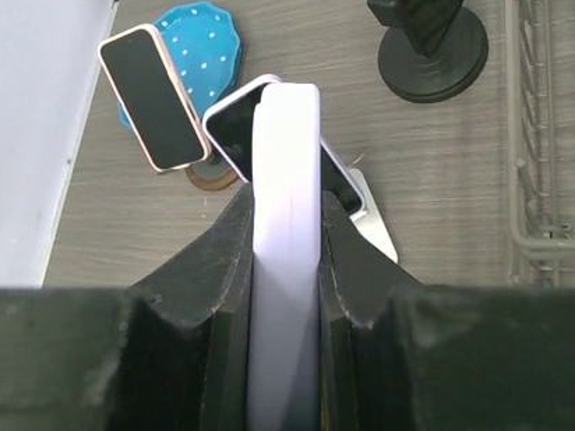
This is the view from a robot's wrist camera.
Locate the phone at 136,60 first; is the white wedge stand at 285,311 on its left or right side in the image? right
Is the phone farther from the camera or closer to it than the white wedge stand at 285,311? farther
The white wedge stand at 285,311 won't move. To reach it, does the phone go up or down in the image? down
